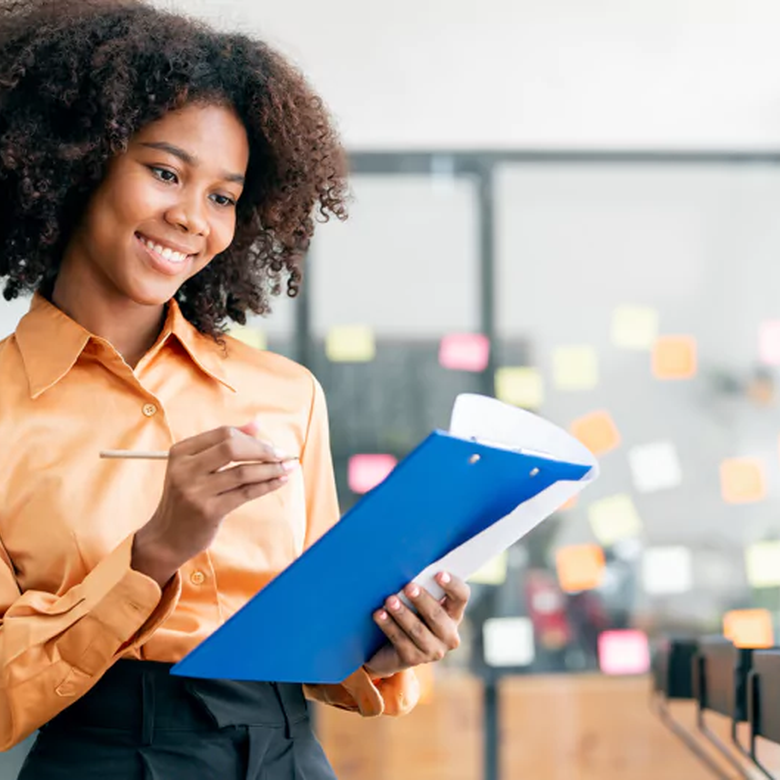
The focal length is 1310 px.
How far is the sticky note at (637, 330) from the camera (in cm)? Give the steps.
Edge pixels: (610, 327), (658, 327)
Actual span ≈ 15.6 cm
Span in pixels = 658 - 610 = 48 px
Distance from the camera = focal length * actual span / span in pixels = 1310 * 15.6 / 48 = 425.8 cm
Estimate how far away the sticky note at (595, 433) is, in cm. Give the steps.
Edge pixels: (584, 414), (609, 452)
Actual span ≈ 14.5 cm
Span in pixels = sqrt((609 - 584)^2 + (452 - 414)^2) = 45 px
Distance from the camera = focal length * actual span / span in pixels = 1310 * 14.5 / 45 = 422.1 cm
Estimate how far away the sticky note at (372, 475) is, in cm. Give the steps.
Edge pixels: (347, 462), (397, 462)
Actual span ≈ 15.9 cm
Span in pixels = 397 - 347 = 50 px
Distance from the camera = focal length * actual span / span in pixels = 1310 * 15.9 / 50 = 416.6 cm
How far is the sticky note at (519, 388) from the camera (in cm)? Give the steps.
Edge pixels: (495, 388), (544, 388)
Actual span ≈ 16.1 cm
Span in pixels = 544 - 495 = 49 px
Distance from the camera = focal length * actual span / span in pixels = 1310 * 16.1 / 49 = 430.4 cm
